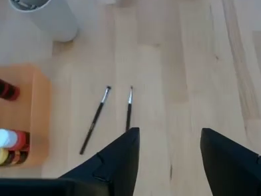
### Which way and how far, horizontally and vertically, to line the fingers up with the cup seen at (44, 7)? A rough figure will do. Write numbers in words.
left eighteen centimetres, then up eight centimetres

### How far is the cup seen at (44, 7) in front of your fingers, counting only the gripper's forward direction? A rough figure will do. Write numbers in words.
twenty-eight centimetres

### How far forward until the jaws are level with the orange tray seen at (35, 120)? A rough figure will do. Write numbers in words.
twenty-three centimetres

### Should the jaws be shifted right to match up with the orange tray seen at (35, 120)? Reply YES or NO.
NO

